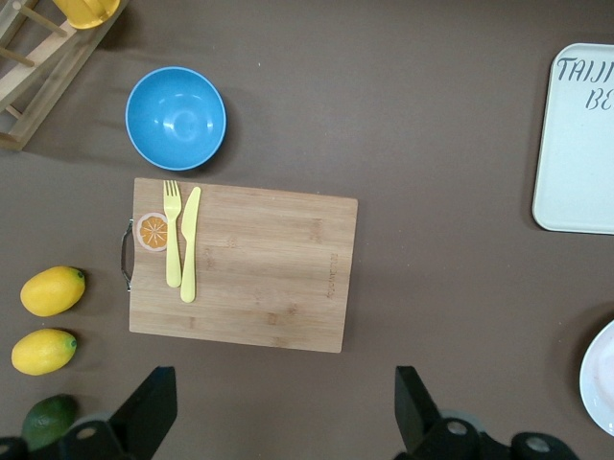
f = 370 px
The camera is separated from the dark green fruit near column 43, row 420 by 54.6 centimeters.
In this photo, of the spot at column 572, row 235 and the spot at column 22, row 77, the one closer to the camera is the spot at column 22, row 77.
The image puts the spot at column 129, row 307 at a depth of 57.6 centimeters.
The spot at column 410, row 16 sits 52.6 centimeters from the camera.
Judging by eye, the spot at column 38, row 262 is 56.9 centimeters from the camera.
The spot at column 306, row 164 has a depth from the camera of 55.0 centimeters.
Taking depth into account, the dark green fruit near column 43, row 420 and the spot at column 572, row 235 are 83.8 centimeters apart.
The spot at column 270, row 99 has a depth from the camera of 54.0 centimeters.
